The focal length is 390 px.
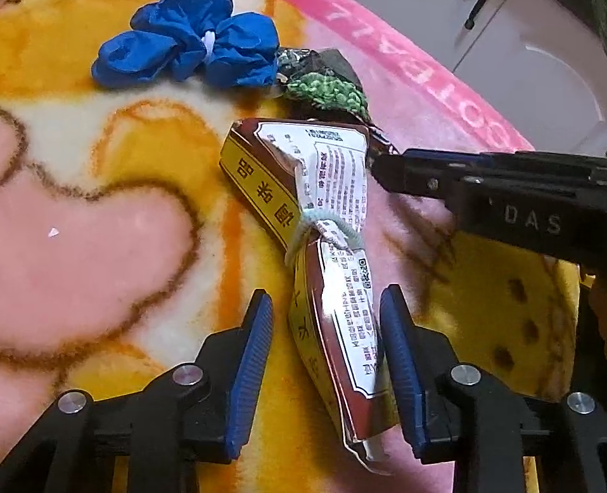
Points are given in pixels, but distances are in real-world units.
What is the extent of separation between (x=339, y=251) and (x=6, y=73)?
17.1 centimetres

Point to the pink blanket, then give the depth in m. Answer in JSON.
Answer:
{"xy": [6, 251], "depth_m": 0.098}

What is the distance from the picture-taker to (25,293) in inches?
3.76

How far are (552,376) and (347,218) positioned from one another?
0.132 meters

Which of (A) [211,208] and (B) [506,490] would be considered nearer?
(B) [506,490]

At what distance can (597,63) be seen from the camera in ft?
1.668

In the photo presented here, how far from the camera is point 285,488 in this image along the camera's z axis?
3.81 inches

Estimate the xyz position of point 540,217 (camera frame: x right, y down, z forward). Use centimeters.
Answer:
(6.9, -0.7, 9.9)

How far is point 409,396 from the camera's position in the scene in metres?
0.077

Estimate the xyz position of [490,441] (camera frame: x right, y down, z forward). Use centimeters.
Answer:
(3.3, 3.6, 5.8)

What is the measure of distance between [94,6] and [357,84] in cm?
16.9

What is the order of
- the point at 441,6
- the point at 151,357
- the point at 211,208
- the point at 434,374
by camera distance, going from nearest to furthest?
the point at 434,374, the point at 151,357, the point at 211,208, the point at 441,6

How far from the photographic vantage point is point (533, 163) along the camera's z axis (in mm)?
158

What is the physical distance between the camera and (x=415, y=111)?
247mm

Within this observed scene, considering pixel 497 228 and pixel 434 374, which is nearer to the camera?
pixel 434 374

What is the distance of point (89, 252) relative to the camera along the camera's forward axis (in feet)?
0.367

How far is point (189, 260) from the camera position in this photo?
12.6cm

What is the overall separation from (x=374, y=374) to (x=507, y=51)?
2.534 ft
